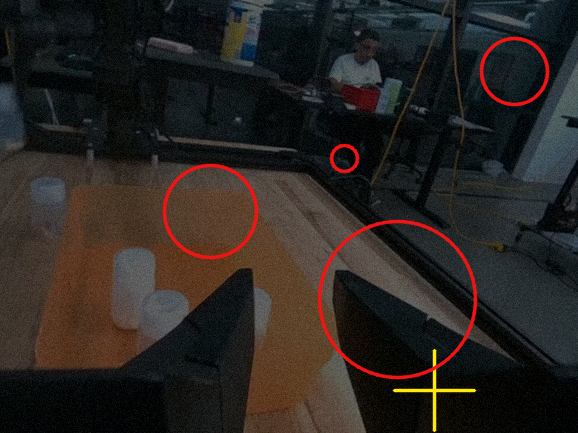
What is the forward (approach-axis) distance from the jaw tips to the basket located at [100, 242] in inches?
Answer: 11.6 in
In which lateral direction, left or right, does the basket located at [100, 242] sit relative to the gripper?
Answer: Left
